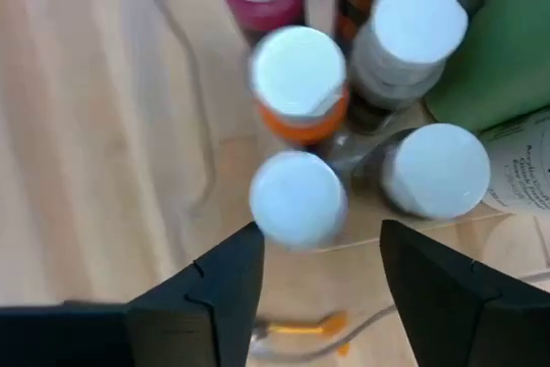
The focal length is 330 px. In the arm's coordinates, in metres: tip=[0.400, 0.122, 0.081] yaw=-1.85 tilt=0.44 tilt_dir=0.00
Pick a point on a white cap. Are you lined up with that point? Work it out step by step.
White cap: pixel (437, 169)
Going straight down, the gripper lands at: (335, 220)
Error right in the picture ≈ 0.030 m
Error up in the picture ≈ 0.020 m
Picture right, in the arm's axes = (cos(yaw), sin(yaw)) = (cos(-1.85), sin(-1.85)) = (-0.276, -0.961)
Picture up, in the arm's axes = (-sin(yaw), cos(yaw)) = (0.961, -0.276)
Move = error right × picture right + error up × picture up = 0.030 × (-0.276, -0.961) + 0.020 × (0.961, -0.276) = (0.011, -0.034) m
New position = tip + move = (0.400, 0.122) + (0.011, -0.034) = (0.411, 0.088) m
Length of the move = √(0.011² + (-0.034)²) = 0.036 m
Lined up (within 0.02 m)? 0.036 ≥ 0.02, so no
